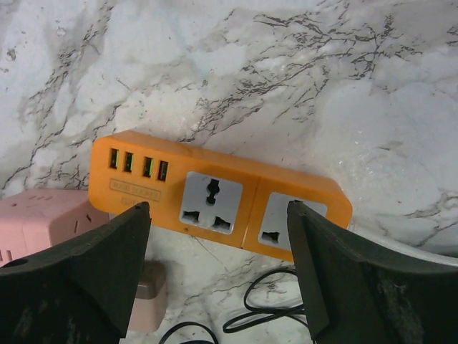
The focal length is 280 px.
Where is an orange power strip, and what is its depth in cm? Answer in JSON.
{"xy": [220, 197], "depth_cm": 16.6}
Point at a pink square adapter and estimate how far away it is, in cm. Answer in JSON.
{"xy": [39, 218], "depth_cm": 15.9}
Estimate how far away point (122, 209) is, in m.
0.176
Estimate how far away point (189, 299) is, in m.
0.225
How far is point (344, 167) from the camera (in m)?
0.184
